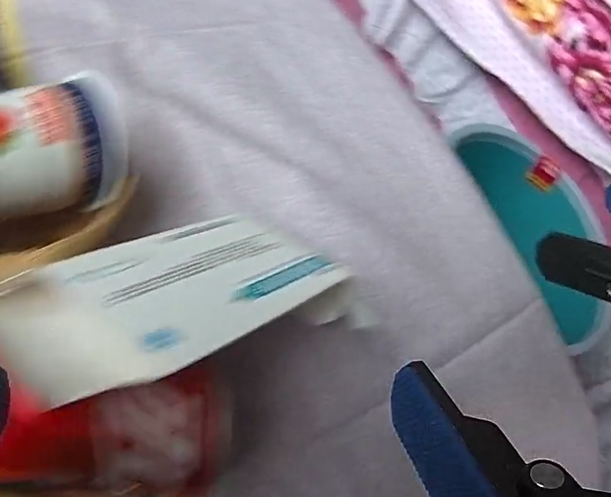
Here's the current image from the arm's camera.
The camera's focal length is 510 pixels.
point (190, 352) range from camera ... 13 cm.
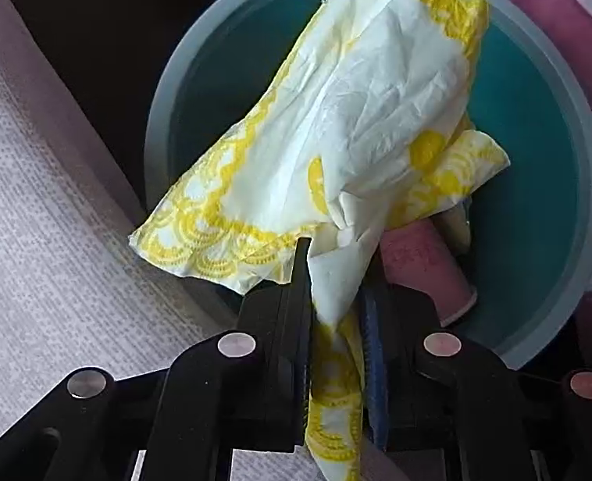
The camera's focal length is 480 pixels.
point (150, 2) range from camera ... 73 cm.
